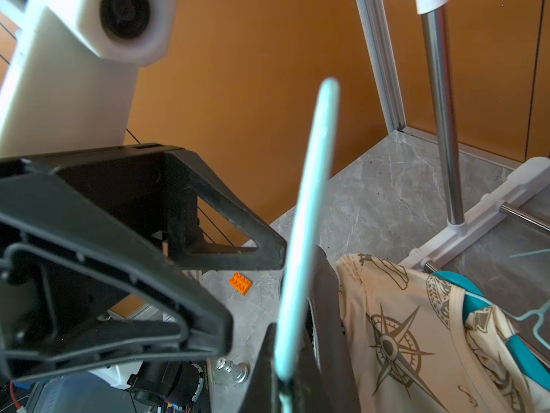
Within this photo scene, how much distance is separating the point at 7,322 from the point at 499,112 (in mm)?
688

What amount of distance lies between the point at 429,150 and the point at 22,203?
28.37 inches

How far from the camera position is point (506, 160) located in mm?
486

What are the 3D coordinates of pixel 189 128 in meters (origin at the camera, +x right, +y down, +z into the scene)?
(-0.199, -0.172, 0.581)

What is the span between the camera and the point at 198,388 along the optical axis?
1.596ft

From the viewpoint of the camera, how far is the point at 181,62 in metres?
0.516

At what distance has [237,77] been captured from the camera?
562 millimetres

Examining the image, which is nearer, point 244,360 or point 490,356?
point 490,356

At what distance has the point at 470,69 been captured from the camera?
46.1 cm

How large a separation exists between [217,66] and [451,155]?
0.484 meters

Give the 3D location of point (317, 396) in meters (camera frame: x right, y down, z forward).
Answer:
(0.011, 0.044, 0.063)

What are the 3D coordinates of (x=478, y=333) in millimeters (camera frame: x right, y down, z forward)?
(215, 124, 251)

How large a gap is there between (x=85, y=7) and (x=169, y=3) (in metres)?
0.032

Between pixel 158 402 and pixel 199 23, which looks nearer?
pixel 158 402

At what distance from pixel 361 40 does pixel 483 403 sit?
0.692 meters

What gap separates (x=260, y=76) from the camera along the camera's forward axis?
57.6 centimetres

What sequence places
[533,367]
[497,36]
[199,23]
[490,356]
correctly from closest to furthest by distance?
[533,367]
[490,356]
[497,36]
[199,23]

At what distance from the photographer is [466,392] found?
9.47 inches

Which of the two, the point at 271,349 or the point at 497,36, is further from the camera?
the point at 497,36

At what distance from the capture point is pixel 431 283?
299 millimetres

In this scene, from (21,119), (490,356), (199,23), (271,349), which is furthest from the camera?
(199,23)

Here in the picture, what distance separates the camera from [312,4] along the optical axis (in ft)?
1.768

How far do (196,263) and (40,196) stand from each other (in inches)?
3.51
